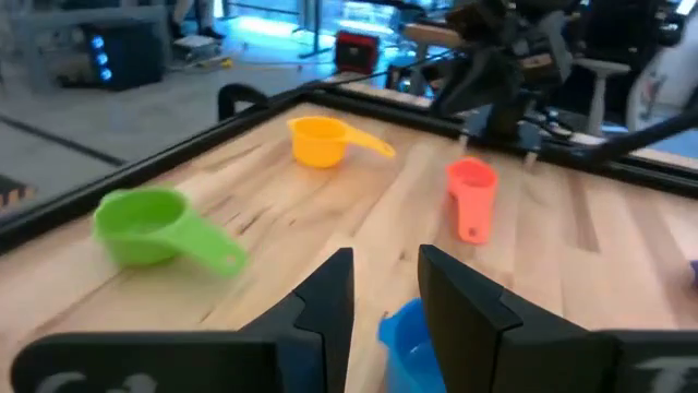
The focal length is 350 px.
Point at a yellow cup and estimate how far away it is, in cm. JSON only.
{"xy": [321, 134], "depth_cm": 48.9}
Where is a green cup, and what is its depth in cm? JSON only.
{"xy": [158, 236], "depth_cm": 27.8}
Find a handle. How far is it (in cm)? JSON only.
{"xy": [360, 138], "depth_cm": 46.6}
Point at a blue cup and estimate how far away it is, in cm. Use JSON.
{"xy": [404, 333], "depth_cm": 24.1}
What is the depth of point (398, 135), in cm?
59.5
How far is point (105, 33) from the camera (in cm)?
289.1
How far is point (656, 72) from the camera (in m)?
1.586
